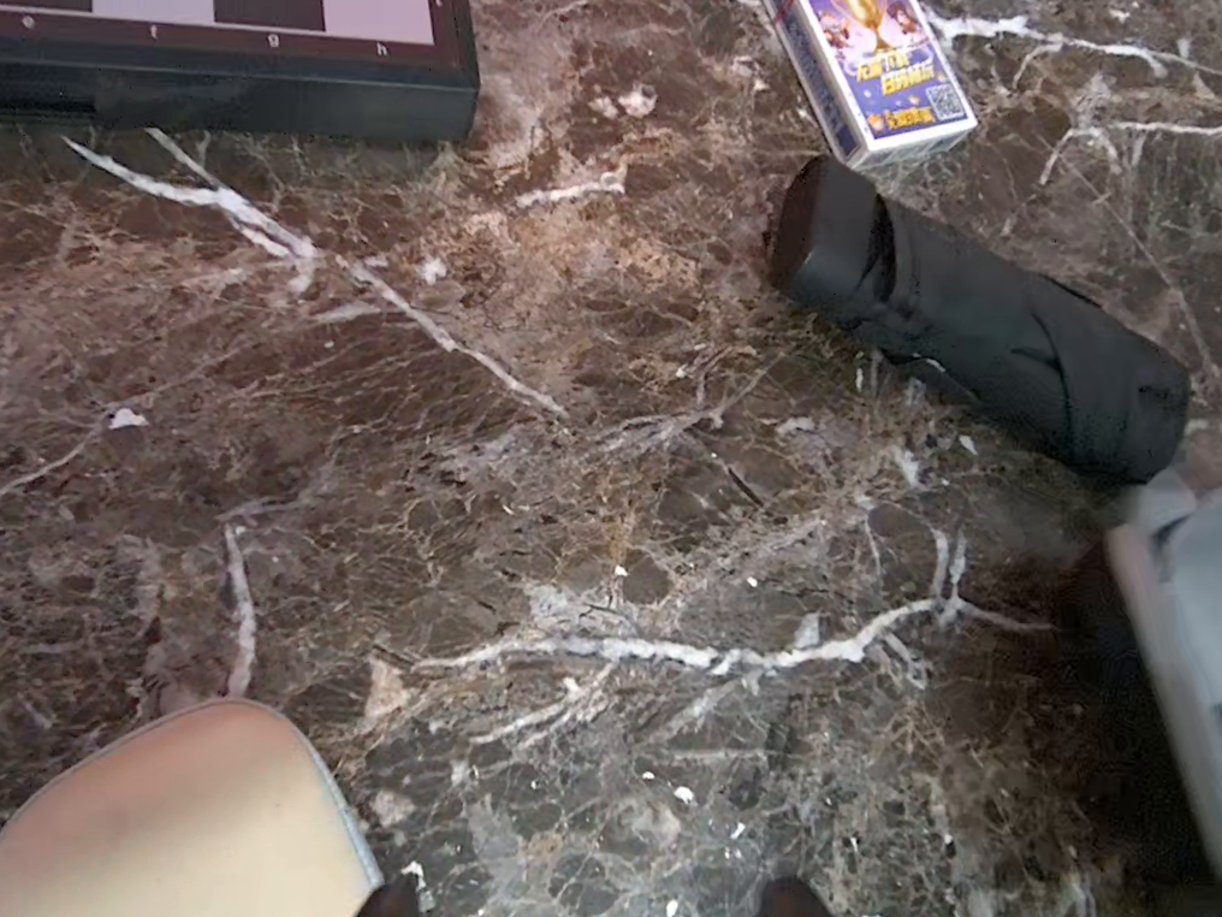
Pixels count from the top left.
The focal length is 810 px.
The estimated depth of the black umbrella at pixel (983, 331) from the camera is 0.282 m.
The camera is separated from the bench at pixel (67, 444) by 0.226 m.
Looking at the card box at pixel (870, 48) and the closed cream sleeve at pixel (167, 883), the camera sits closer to the closed cream sleeve.
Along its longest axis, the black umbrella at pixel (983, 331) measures 0.169 m.
